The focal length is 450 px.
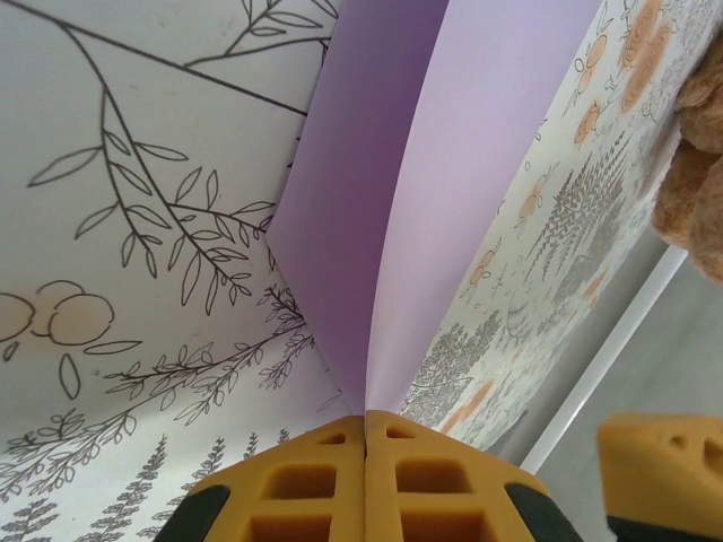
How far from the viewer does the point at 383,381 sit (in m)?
0.106

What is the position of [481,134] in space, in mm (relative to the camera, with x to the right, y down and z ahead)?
(35, -38, 123)

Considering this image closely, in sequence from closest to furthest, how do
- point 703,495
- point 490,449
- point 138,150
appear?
point 138,150 < point 703,495 < point 490,449

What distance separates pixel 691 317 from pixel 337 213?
73.9cm

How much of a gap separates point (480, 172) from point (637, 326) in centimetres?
67.3

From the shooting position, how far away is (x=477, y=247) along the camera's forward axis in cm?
16.3

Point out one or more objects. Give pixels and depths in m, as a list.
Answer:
- teddy bear [691, 169]: 0.334 m

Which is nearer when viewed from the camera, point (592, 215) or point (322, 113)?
point (322, 113)

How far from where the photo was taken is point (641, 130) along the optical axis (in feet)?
0.896

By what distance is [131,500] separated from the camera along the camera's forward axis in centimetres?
9.6

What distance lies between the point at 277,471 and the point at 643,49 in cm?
22.6

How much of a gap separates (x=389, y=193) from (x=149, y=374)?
54 millimetres

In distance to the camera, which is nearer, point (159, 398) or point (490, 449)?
point (159, 398)

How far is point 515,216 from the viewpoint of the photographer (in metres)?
0.183

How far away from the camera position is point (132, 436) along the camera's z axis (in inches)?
3.40

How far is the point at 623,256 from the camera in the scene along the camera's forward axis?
58.5cm

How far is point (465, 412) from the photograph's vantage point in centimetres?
33.1

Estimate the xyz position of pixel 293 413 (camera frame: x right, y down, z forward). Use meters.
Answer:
(-0.019, 0.042, 0.130)
